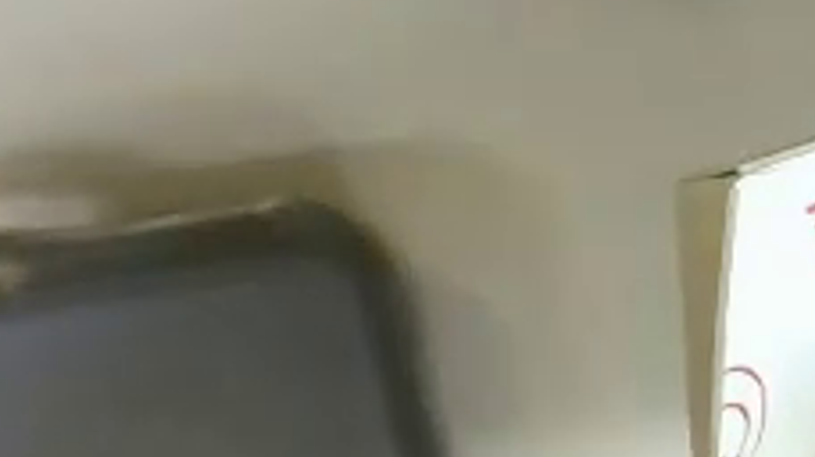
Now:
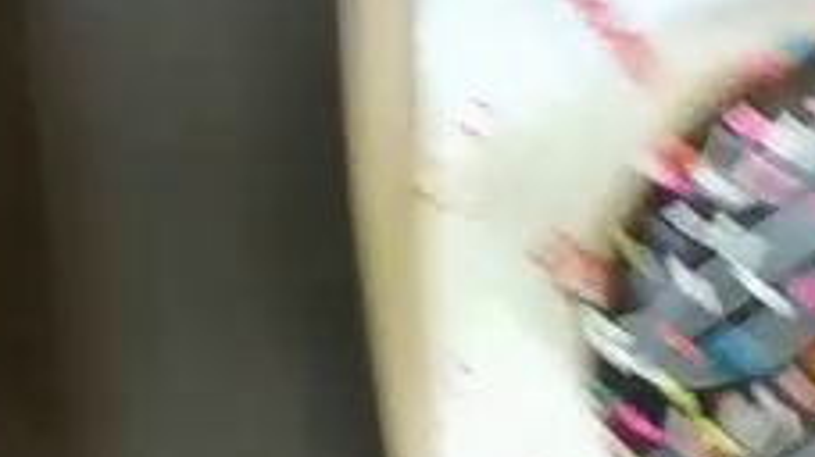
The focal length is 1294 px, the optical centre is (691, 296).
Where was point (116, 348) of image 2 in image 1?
out of view
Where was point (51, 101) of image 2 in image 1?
out of view
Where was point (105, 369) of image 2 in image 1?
out of view
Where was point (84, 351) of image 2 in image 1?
out of view
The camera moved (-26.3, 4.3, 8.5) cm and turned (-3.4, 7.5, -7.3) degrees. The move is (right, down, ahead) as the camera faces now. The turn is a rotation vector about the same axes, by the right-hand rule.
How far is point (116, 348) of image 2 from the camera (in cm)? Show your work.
Match in image 1: out of view, so can't triangulate
Depth by eye ≈ 21.6 cm
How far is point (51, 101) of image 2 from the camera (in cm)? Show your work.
Match in image 1: out of view, so can't triangulate
Depth by eye ≈ 19.6 cm
